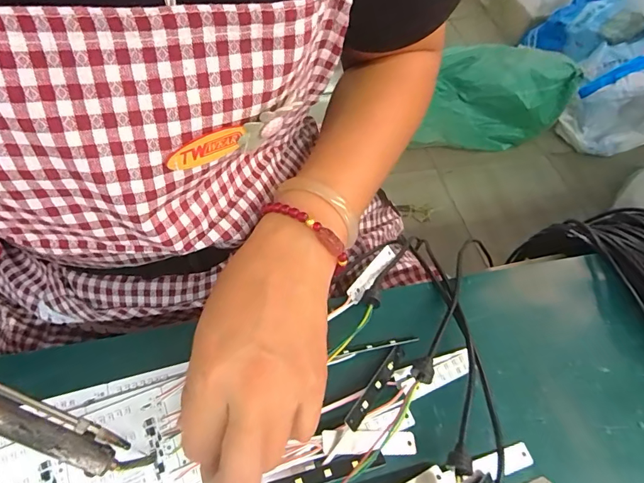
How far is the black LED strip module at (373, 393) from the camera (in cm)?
25.1
